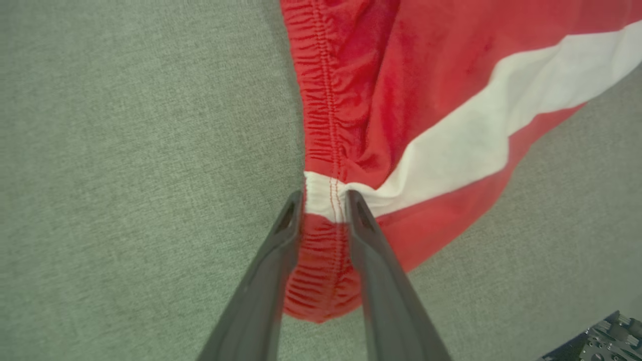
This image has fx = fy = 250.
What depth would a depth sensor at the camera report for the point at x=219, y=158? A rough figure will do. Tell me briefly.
Looks like 13 cm.

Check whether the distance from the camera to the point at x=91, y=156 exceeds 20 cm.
No

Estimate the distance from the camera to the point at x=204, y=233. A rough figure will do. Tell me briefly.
Somewhere near 12 cm.

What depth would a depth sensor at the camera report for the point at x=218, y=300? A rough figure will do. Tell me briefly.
12 cm, roughly.

